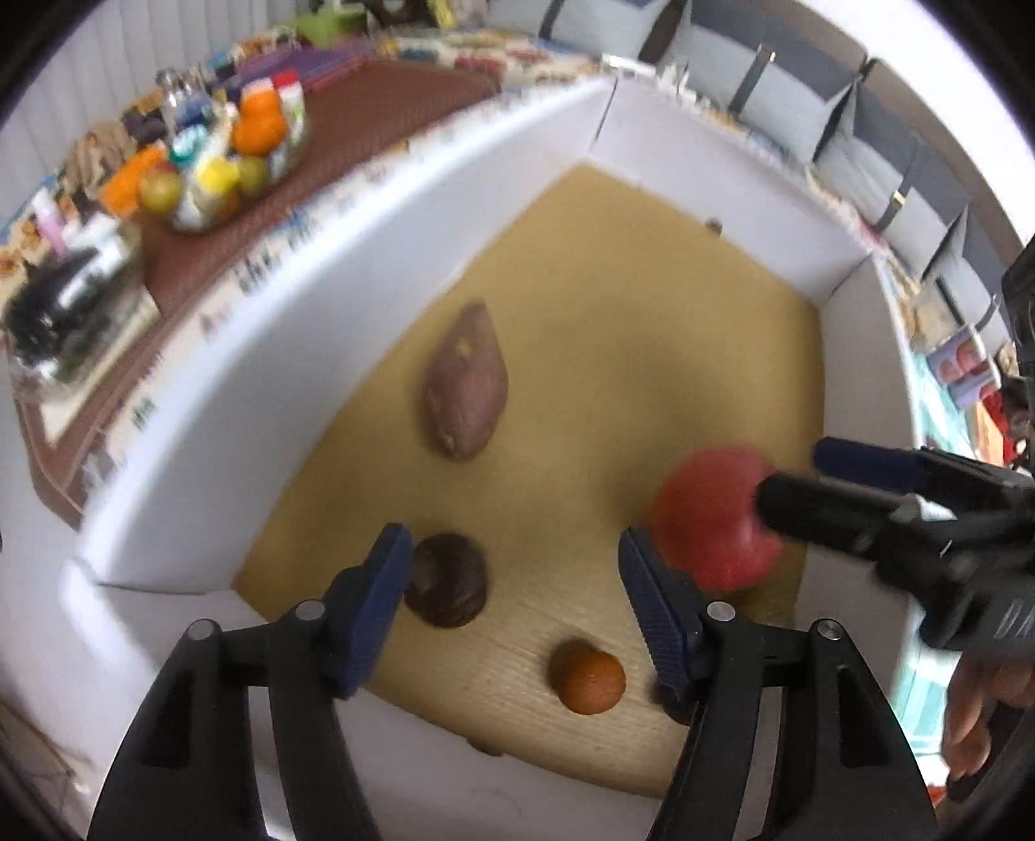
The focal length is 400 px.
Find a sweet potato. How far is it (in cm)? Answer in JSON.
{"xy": [464, 383], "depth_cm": 17.3}
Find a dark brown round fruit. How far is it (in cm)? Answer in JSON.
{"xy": [448, 581], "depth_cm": 15.6}
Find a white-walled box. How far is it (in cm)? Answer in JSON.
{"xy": [421, 214], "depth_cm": 15.5}
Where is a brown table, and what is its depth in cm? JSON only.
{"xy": [389, 110], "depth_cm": 46.7}
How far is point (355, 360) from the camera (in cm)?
18.0
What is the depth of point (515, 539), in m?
0.186
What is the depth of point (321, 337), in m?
0.141
